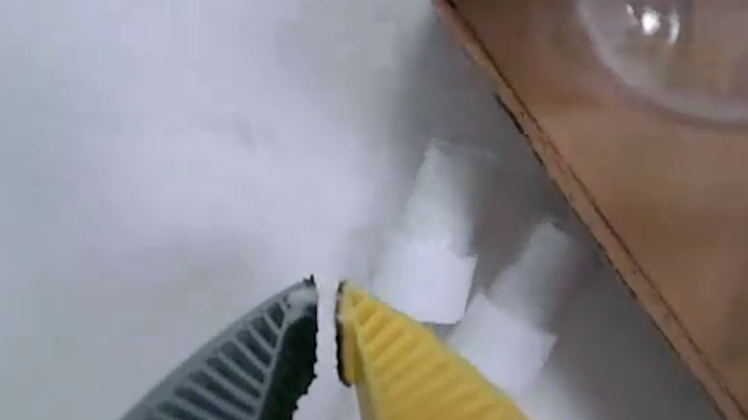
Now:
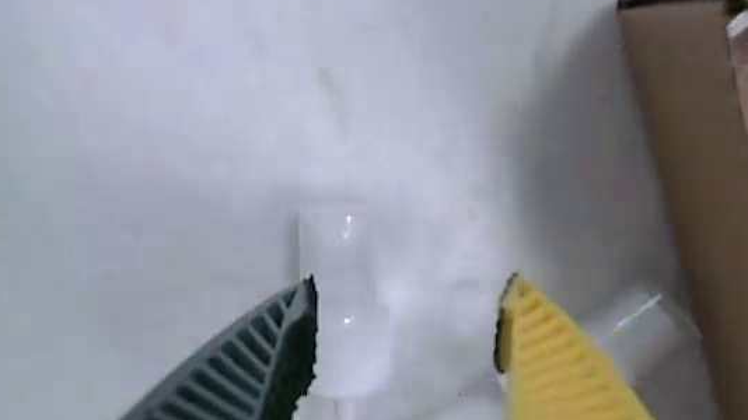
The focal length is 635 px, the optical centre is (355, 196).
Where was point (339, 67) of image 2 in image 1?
[255, 104]
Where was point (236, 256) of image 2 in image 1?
[221, 286]
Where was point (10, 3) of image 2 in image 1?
[6, 126]
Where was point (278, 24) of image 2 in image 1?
[199, 84]
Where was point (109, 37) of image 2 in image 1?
[80, 131]
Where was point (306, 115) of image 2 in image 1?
[241, 150]
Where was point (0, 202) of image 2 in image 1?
[33, 285]
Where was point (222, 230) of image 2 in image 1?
[203, 265]
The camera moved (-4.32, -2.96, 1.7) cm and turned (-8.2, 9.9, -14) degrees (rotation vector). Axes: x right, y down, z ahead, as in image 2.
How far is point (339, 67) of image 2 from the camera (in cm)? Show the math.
Match in image 1: (255, 104)
Lens distortion: small
Corrected for the turn = (255, 104) rotated by (8.2, -9.9, 14) degrees = (173, -34)
Shift in x = 173 - 339 = -166 px
Pixels from centre = 173 - 355 = -182 px
Depth = (focal length * move right - pixels from centre * move ahead) / shift = (635 * (-4.32) - (-182) * 1.7) / (-166) = (-2743.2 - (-309.4)) / (-166) = -2433.8 / (-166) = 14.7 cm
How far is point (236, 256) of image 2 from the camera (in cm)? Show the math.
Match in image 1: (221, 286)
Lens distortion: small
Corrected for the turn = (221, 286) rotated by (8.2, -9.9, 14) degrees = (95, 147)
Shift in x = 95 - 236 = -141 px
Pixels from centre = 95 - 355 = -260 px
Depth = (focal length * move right - pixels from centre * move ahead) / shift = (635 * (-4.32) - (-260) * 1.7) / (-141) = (-2743.2 - (-442)) / (-141) = -2301.2 / (-141) = 16.3 cm
